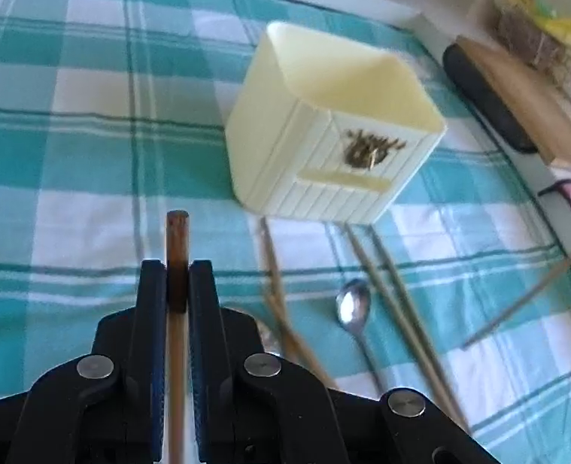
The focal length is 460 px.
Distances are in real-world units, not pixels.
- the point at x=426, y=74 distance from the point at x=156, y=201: 58.6 centimeters.
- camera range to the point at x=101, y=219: 34.0 centimeters.
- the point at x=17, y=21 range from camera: 44.1 centimeters.
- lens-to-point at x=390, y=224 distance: 48.1 centimeters.
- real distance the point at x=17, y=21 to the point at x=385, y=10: 65.6 centimeters.
